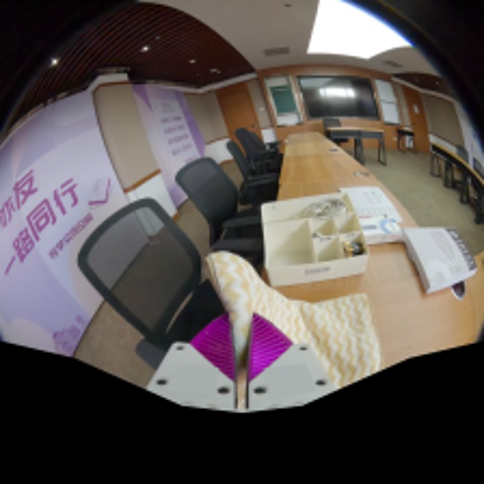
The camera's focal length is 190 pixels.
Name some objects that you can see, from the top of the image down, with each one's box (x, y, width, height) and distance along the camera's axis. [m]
1. wooden door: [216, 82, 45, 61]; 4.318 m
2. purple white banner: [134, 84, 71, 123]; 3.160 m
3. black mesh office chair: [236, 127, 47, 48]; 2.111 m
4. black mesh office chair: [227, 140, 52, 65]; 1.573 m
5. black mesh office chair: [175, 158, 89, 110]; 1.178 m
6. white paper booklet: [339, 186, 63, 37]; 0.545 m
7. white storage box: [261, 192, 108, 93]; 0.436 m
8. black mesh office chair: [78, 199, 147, 168]; 0.656 m
9. white storage box: [361, 216, 41, 28]; 0.396 m

